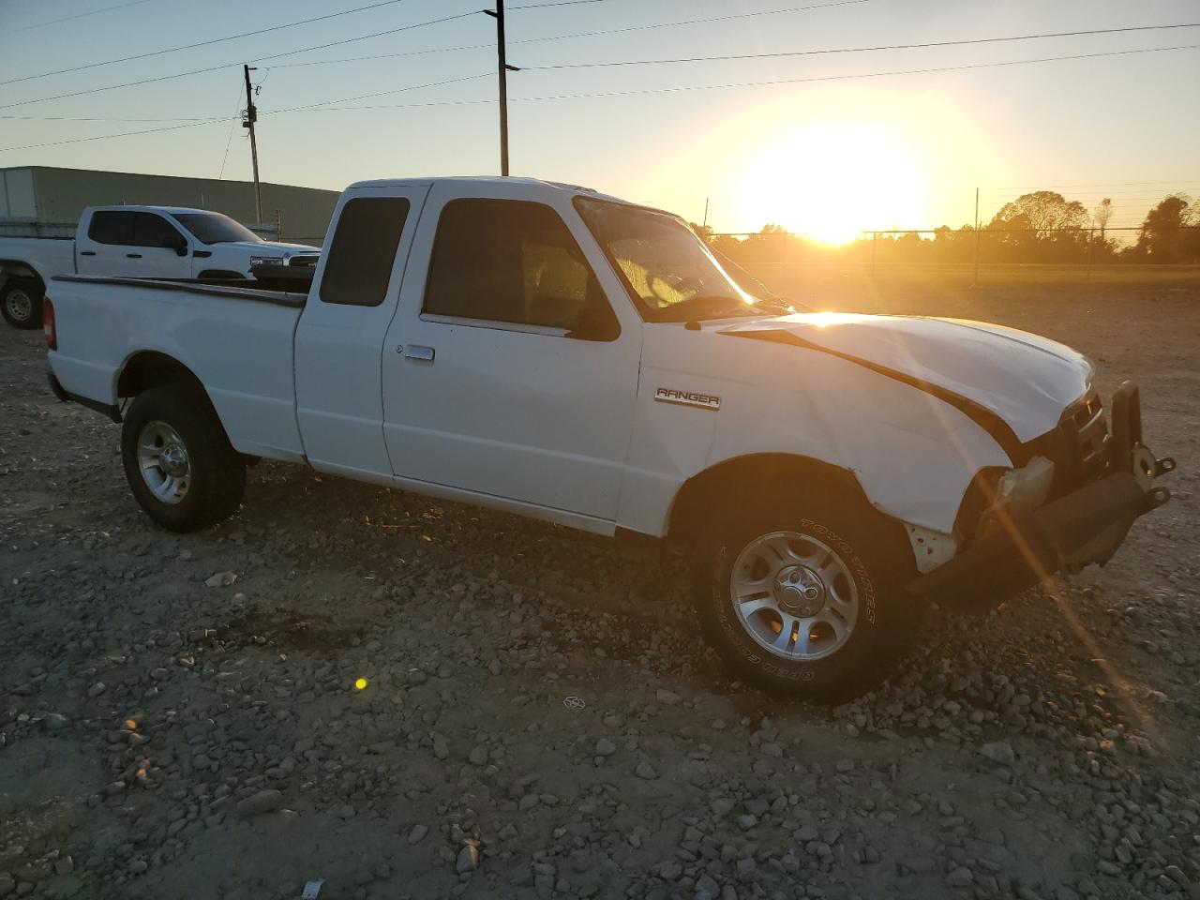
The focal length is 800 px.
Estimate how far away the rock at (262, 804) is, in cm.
259.4
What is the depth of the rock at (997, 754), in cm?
289.3
